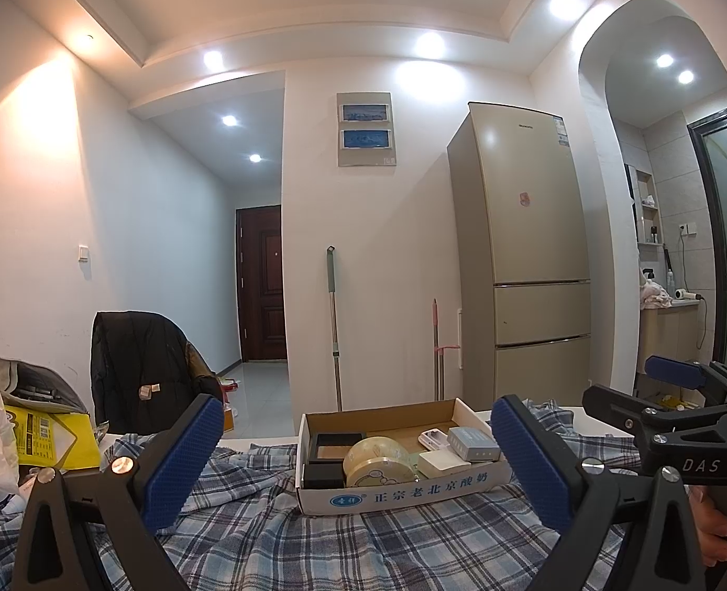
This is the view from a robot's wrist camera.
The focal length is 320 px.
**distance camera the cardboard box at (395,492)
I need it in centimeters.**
The cardboard box at (395,492) sits about 27.8 centimeters away.

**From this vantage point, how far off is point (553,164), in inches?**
Estimated at 47.5 inches.

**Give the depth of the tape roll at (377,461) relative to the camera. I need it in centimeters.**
27.6 centimeters from the camera.

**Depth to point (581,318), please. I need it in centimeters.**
That's 122.6 centimeters.

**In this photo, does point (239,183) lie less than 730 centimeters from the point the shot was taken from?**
Yes.

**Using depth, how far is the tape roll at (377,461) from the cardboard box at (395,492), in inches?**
Estimated: 1.8 inches.

